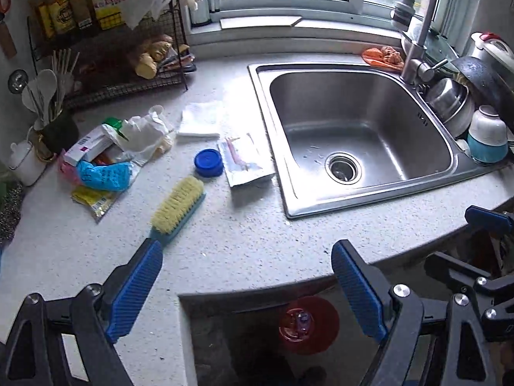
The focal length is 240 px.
<question>In photo terms, if a rope tied to the yellow wrapper @ <93, 200> is pulled rightwards, does the yellow wrapper @ <93, 200> move away from the centre or toward the centre?
(A) away from the centre (B) toward the centre</question>
<answer>(B)</answer>
<question>To tow the white crumpled bag @ <142, 135> closer to the centre of the photo, which side of it should the rope be tied to, left or right?
(A) right (B) left</question>
<answer>(A)</answer>
<question>If a visual-servo error is the yellow wrapper @ <93, 200>'s pixel position minus the blue lid's, does the x part of that error point right or left?
(A) left (B) right</question>
<answer>(A)</answer>
<question>If the photo were flipped horizontally, which side would the steel sink @ <354, 132> be on, right or left?
(A) left (B) right</question>
<answer>(A)</answer>
